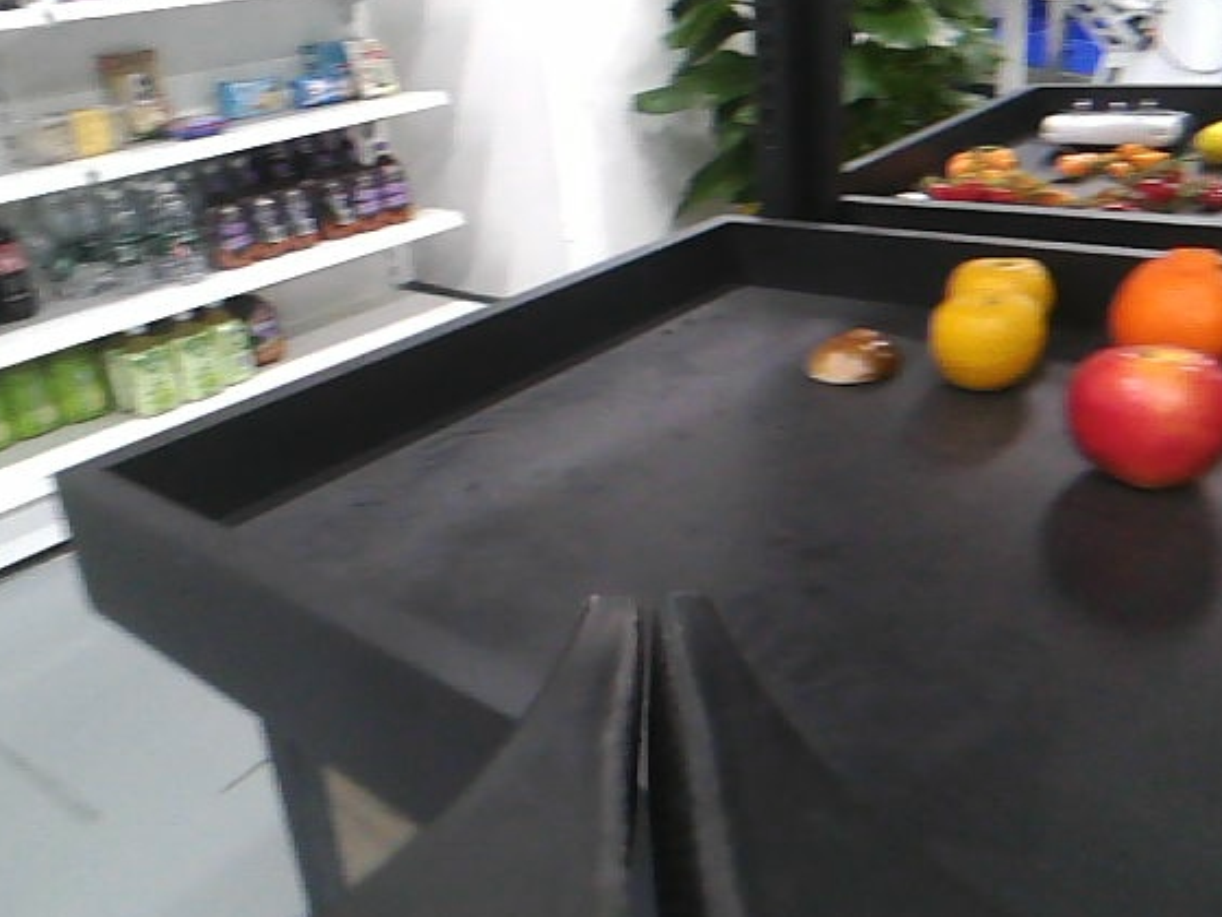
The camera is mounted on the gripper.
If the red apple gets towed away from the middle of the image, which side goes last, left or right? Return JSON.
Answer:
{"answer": "left"}
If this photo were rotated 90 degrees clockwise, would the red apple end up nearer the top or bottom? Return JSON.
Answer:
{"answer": "bottom"}
